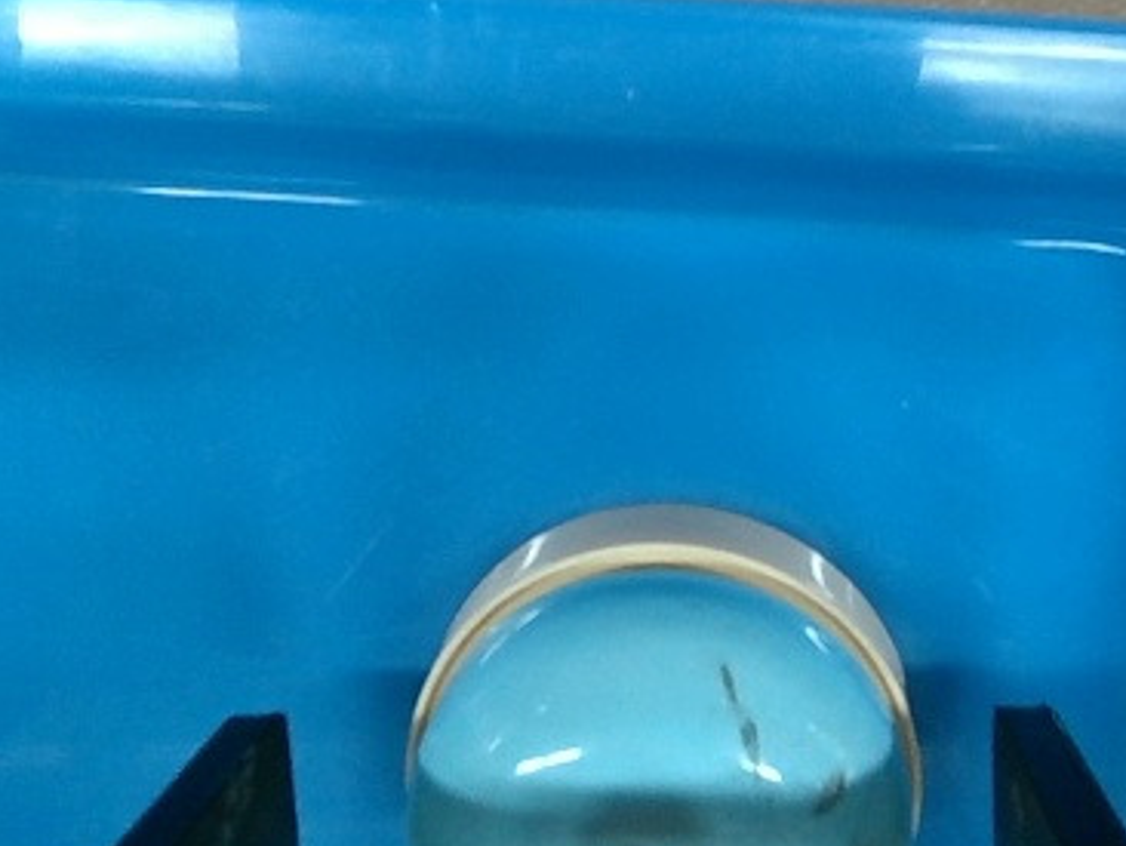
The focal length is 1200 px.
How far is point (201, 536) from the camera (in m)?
0.155
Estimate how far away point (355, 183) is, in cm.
14.6
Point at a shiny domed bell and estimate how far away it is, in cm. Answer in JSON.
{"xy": [659, 736], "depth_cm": 12.3}
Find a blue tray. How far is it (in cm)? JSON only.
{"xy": [656, 78], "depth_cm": 11.5}
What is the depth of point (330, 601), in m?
0.156
